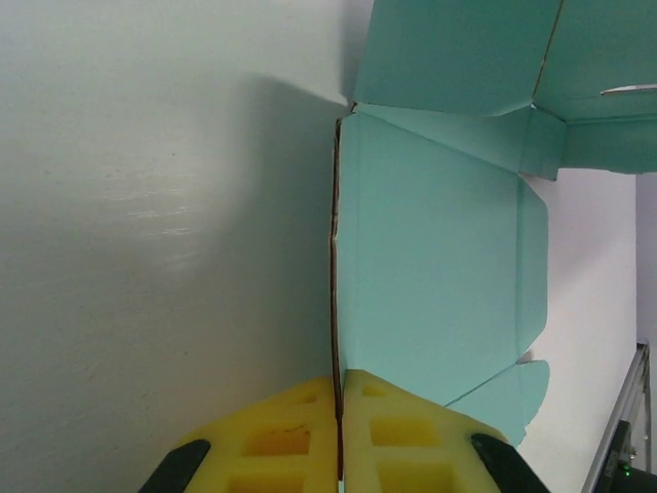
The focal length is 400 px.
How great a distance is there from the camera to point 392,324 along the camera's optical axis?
0.144 meters

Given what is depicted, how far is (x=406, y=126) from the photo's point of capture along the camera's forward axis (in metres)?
0.144

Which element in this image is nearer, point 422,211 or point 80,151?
point 80,151

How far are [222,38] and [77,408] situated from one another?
7.8 centimetres

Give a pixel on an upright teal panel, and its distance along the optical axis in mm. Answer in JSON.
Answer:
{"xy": [431, 277], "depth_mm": 164}

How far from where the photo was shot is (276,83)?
3.89 inches

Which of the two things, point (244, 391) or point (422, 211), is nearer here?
point (244, 391)

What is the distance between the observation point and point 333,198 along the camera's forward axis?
117 mm

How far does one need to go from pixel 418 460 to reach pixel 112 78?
0.265ft

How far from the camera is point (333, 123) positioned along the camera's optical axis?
0.380ft

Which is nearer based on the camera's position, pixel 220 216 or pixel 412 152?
pixel 220 216

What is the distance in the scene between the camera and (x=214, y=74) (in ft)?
0.282

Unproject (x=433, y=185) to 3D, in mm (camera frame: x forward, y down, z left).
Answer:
(162, -25, -44)

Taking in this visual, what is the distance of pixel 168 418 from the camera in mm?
81

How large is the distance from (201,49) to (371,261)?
8.0cm

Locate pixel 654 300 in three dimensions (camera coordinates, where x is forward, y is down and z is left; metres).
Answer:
(0.624, 0.084, -0.516)

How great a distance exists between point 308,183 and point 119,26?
54 millimetres

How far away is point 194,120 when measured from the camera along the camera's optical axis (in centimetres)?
8.3
